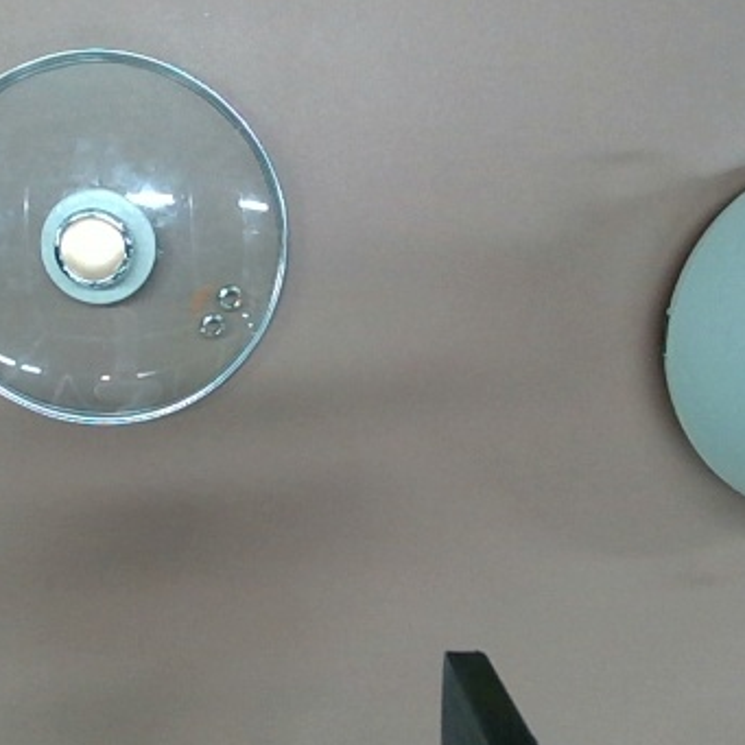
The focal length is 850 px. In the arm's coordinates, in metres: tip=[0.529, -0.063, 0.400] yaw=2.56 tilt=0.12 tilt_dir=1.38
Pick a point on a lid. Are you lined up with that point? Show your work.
Lid: at (99, 213)
Where the gripper would land: (205, 326)
Offset right in the picture ≈ -0.060 m
Offset up in the picture ≈ 0.077 m
Picture right, in the arm's axes = (cos(yaw), sin(yaw)) = (cos(2.56), sin(2.56)) = (-0.836, 0.549)
Picture up, in the arm's axes = (-sin(yaw), cos(yaw)) = (-0.549, -0.836)
Move = offset right * picture right + offset up * picture up = -0.060 * (-0.836, 0.549) + 0.077 * (-0.549, -0.836) = (0.008, -0.097) m
New position = tip + move = (0.529, -0.063) + (0.008, -0.097) = (0.537, -0.160) m
Distance to move = sqrt(0.008^2 + (-0.097)^2) = 0.097 m
Lined up (within 0.02 m)? 0.097 >= 0.02, so no
